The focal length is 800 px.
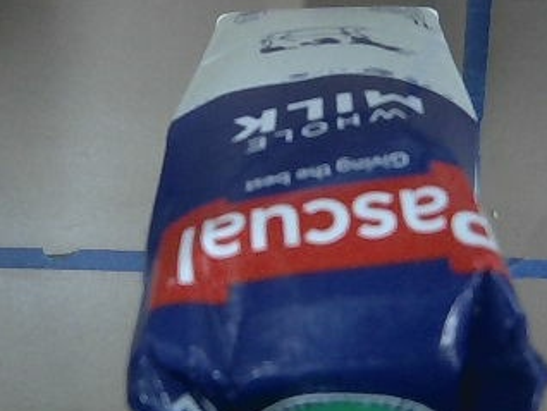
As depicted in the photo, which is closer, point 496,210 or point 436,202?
point 436,202

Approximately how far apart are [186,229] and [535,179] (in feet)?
0.82

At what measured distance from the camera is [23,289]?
0.37 m

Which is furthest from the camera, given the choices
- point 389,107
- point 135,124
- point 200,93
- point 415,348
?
point 135,124

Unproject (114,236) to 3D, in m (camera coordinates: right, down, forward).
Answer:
(-0.072, 0.014, 0.362)

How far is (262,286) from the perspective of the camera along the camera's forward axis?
4.93 inches

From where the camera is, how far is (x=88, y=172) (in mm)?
354

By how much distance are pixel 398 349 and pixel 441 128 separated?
48mm

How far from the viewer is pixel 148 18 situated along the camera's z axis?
0.33 metres

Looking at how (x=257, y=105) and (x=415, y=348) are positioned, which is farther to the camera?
(x=257, y=105)

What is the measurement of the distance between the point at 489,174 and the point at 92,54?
180 millimetres

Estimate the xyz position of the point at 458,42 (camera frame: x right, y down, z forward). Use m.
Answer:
(0.078, -0.069, 0.333)

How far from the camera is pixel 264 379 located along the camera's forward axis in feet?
0.40

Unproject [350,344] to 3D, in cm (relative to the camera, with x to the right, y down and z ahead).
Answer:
(1.1, 2.1, 12.1)

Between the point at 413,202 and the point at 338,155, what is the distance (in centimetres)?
1.8

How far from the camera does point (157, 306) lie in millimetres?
128

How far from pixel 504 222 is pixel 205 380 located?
0.26 metres

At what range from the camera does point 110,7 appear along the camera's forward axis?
33.3cm

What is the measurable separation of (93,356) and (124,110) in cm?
11.8

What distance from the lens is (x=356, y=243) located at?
12.6cm

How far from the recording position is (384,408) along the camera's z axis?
0.12m

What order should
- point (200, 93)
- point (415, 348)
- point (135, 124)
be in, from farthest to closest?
point (135, 124)
point (200, 93)
point (415, 348)

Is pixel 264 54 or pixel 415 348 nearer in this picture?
pixel 415 348
